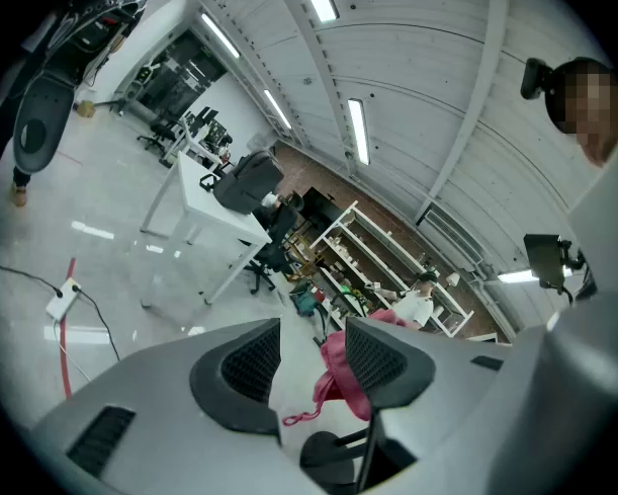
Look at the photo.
[INFO] the surface at [328, 152] depth estimate: 14.0 feet
[INFO] the surface at [210, 240] z-depth: 5.9 feet
[INFO] depth of the surface at [444, 282]: 8.4 feet
[INFO] camera-to-surface at [300, 283] distance: 7.8 feet
[INFO] estimated depth of the surface at [449, 221]: 6.7 feet
